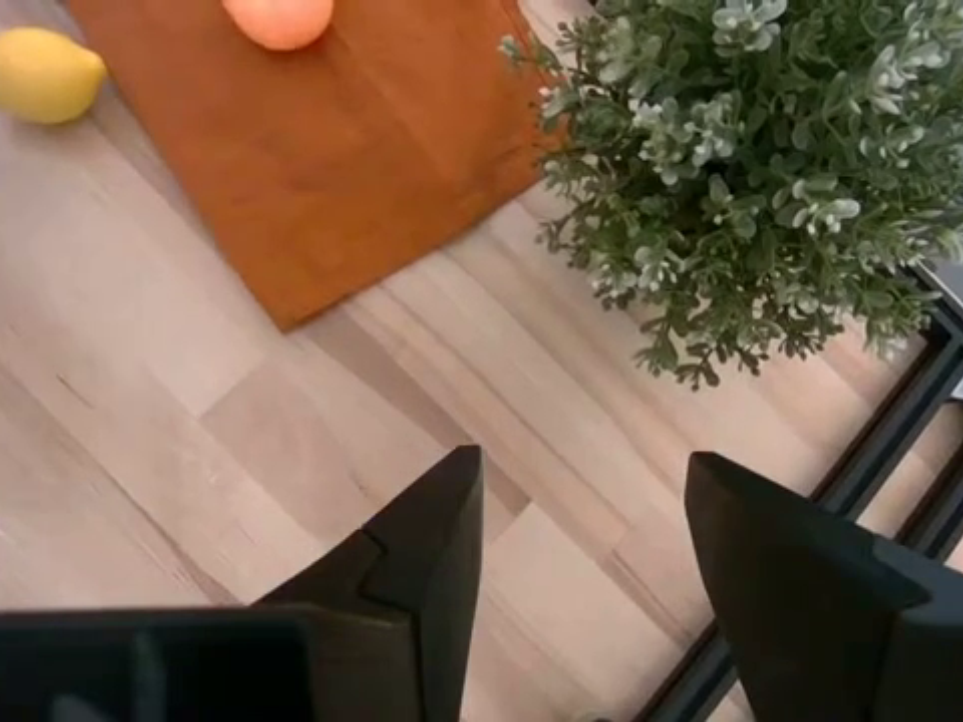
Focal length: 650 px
Prompt: In the tool frame, what's the up/down move from the current aim to the lemon? Answer in a sentence.
Response: According to the wrist camera, the lemon sits relative to the claw's center line at 7.7 cm up.

Prompt: The potted plant closer than 20 cm to the fingertips?
Response: yes

Prompt: How far is the lemon from me, looking through this camera? Answer in a sentence.
Response: The distance between the lens and the lemon is 31.2 cm.

Prompt: Horizontal alignment with the lemon requires moving which way, left or right? Answer in a sentence.
Response: From the hand's current position, the lemon is to the left.

